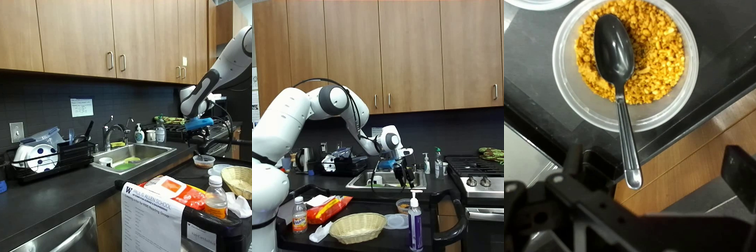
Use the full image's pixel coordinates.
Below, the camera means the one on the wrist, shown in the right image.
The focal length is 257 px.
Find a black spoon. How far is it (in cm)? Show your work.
Pixel: (622, 108)
Edges: (605, 15), (641, 186)
Size in the image = √((641 - 605)² + (186 - 15)²) = 175 px
Actual size ≈ 15.2 cm
Depth = focal length × actual size / size in the image = 257 × 15.2 / 175 = 22.3 cm
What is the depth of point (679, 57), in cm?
21.9
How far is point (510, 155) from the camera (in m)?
1.506
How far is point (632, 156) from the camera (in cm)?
23.0
